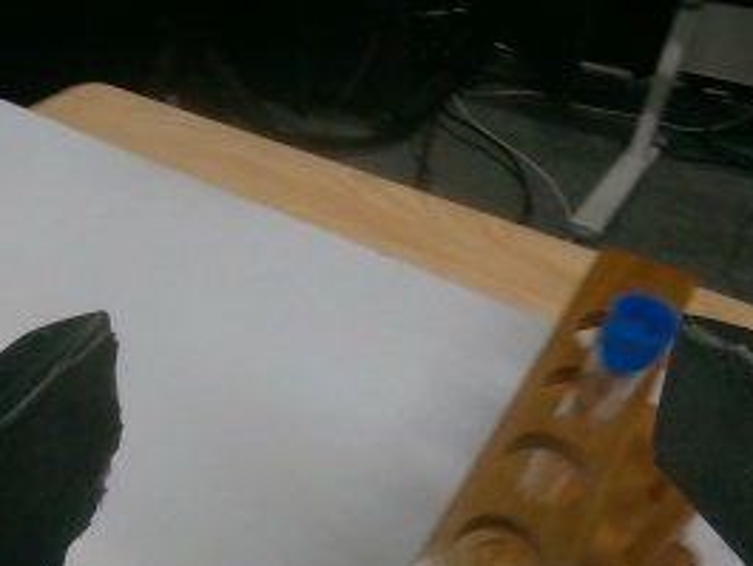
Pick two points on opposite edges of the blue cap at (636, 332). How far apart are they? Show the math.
Actual size: about 2.2 cm
Edges: (616, 374), (654, 298)
Size in pixels = sqrt((654 - 616)^2 + (374 - 298)^2) = 85 px
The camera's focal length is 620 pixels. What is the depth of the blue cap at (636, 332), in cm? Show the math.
Distance from the camera = focal length * actual size / size in pixels = 620 * 2.2 / 85 = 16.0 cm
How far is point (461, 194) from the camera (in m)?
1.515
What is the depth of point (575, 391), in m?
0.187
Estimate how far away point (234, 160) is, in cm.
49.2
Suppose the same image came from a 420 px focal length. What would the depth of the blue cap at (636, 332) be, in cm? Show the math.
Distance from the camera = focal length * actual size / size in pixels = 420 * 2.2 / 85 = 10.9 cm
